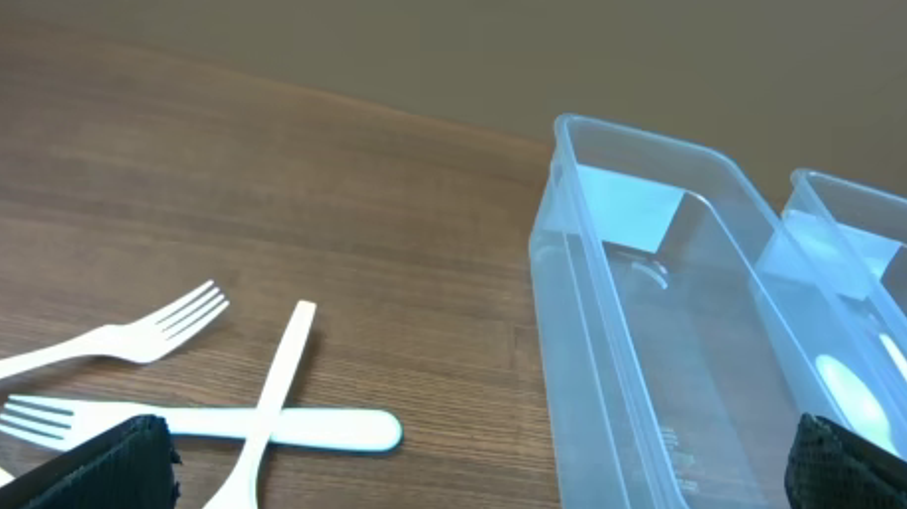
Quick one: depth of the white fork at 141,339? Use centimetres. Just the number.
Answer: 30.2
State the lateral offset of the white fork at 141,339 with respect to the gripper tips. Use centimetres.
Answer: 16.2 left
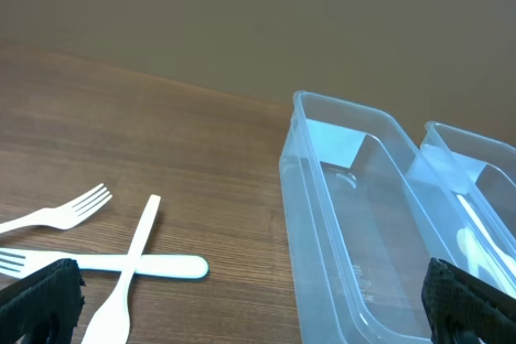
Quick one: depth of the white fork at 63,216? Use centimetres. Just the number.
Answer: 30.2
State the lateral offset of the white fork at 63,216 with respect to the gripper tips. Use centimetres.
Answer: 16.2 left
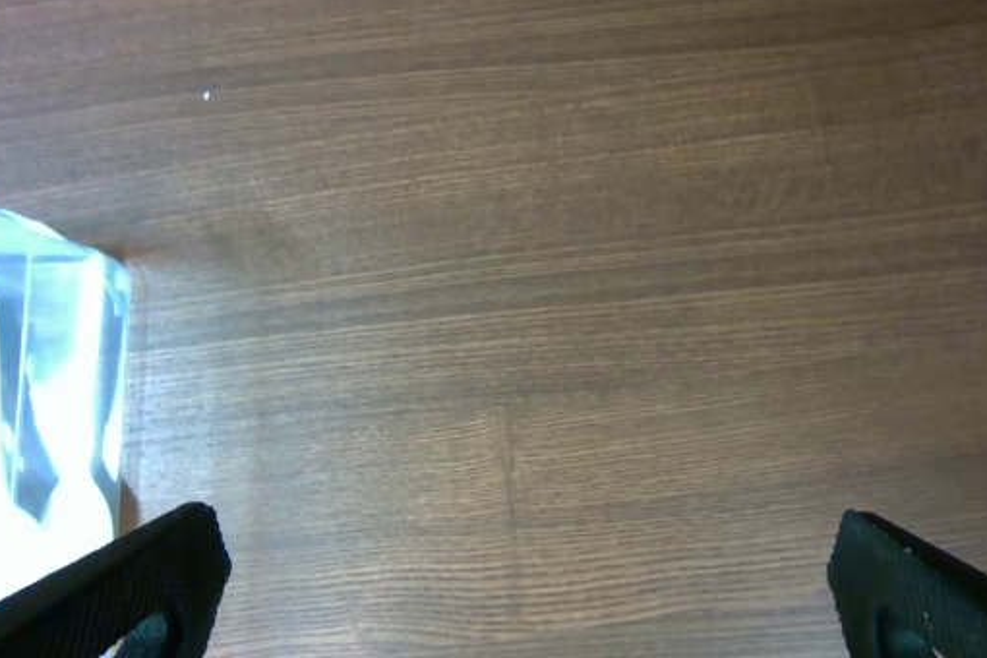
Quick one: depth of the container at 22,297? Use centimetres. Just the number.
Answer: 30.9
State the lateral offset of the container with respect to the gripper tips. Use centimetres.
Answer: 25.2 left
